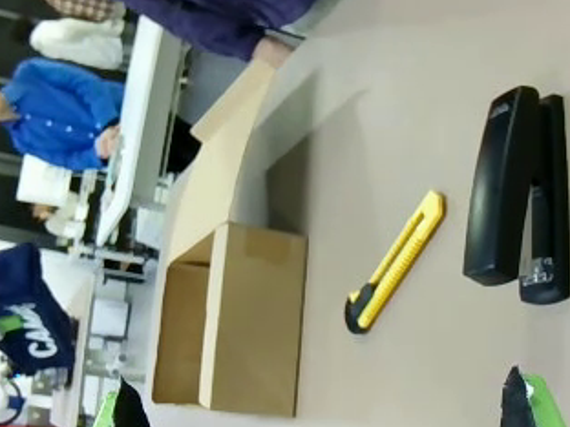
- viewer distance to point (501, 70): 42.4 cm
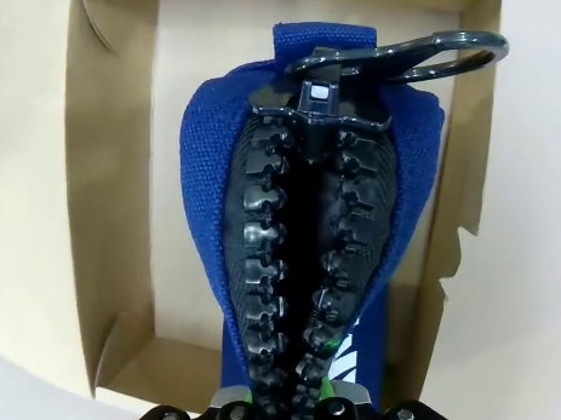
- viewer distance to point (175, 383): 25.3 cm
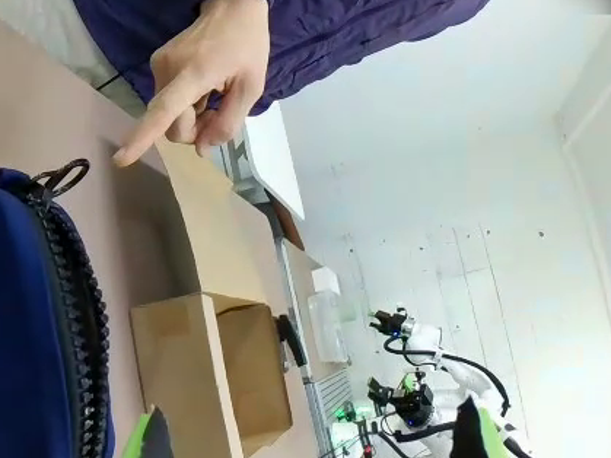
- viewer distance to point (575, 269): 326.8 cm
